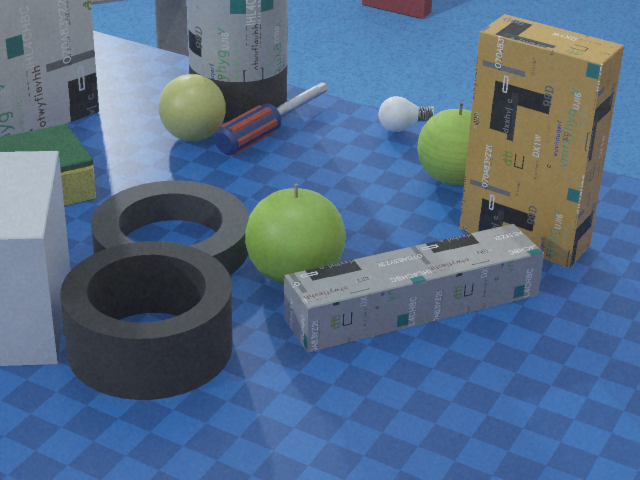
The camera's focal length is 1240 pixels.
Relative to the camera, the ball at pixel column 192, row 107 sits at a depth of 1.027 m.
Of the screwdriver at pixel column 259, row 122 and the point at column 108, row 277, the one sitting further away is the screwdriver at pixel column 259, row 122.
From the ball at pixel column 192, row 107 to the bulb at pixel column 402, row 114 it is 0.181 m.
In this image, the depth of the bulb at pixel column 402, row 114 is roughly 1.068 m.
